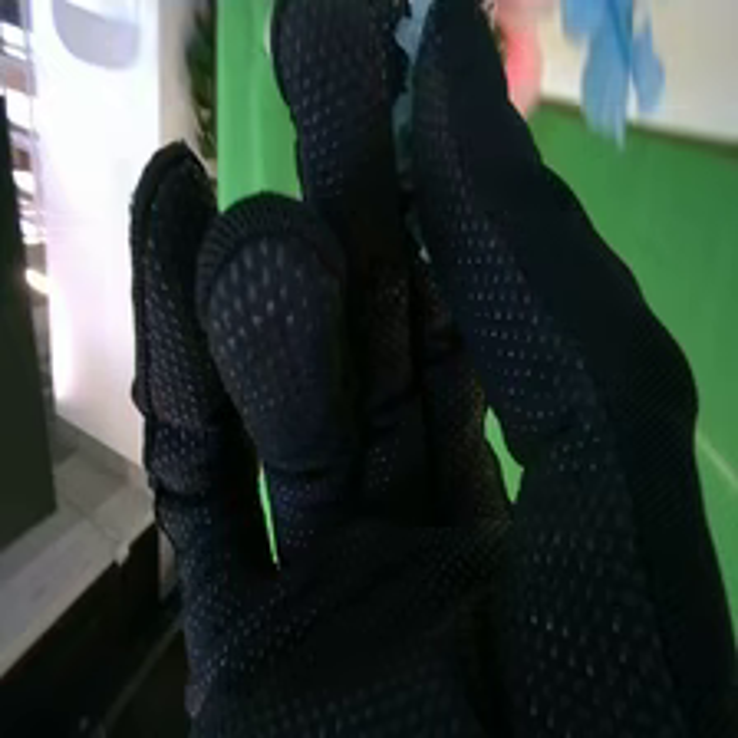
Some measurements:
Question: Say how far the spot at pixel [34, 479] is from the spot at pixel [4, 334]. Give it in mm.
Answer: 133

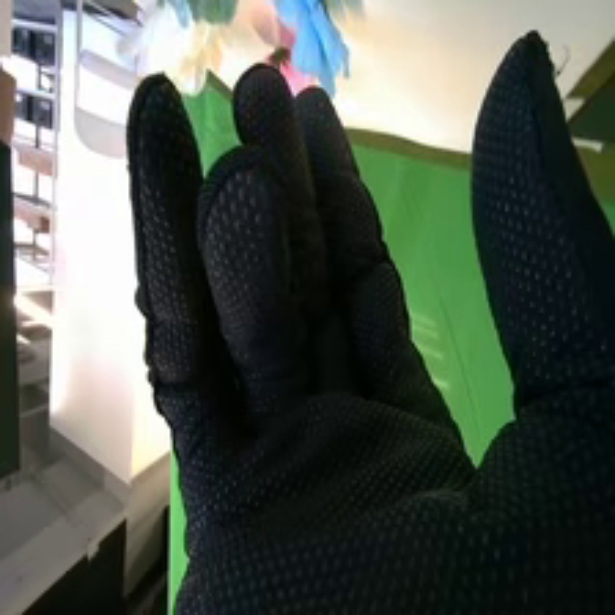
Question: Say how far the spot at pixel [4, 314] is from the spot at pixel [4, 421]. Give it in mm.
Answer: 118

